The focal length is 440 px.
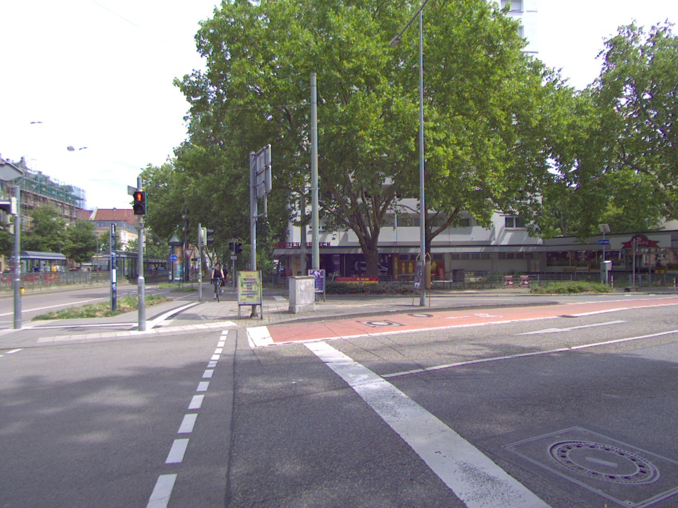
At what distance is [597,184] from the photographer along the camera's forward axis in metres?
37.8

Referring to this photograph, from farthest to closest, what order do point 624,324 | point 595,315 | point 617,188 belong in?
point 617,188
point 595,315
point 624,324

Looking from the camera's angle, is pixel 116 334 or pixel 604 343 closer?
pixel 604 343

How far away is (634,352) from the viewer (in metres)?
7.60

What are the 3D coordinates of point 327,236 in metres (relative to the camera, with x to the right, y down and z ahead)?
(-1.24, -1.65, 43.52)

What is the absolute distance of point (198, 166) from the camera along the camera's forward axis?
29.2 m

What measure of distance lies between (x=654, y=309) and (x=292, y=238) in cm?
3207

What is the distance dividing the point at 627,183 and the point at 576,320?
21.4 m

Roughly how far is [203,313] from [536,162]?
1345 inches

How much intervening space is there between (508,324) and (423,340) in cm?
367

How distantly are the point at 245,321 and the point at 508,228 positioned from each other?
41049 millimetres

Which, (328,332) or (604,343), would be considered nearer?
(604,343)

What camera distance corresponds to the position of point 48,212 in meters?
70.6

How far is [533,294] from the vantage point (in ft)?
67.9

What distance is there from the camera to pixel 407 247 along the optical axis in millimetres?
45018

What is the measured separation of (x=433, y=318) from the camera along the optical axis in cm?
1225

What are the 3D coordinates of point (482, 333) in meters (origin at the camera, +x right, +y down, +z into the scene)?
(3.09, 1.66, 9.74)

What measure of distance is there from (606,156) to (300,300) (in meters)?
41.3

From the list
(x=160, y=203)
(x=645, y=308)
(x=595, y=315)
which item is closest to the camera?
(x=595, y=315)

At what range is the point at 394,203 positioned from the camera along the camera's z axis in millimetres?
44359

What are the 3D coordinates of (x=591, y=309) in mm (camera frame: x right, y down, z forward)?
(8123, 1719, 14735)

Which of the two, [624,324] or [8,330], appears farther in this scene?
[624,324]

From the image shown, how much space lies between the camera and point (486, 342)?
28.2 ft
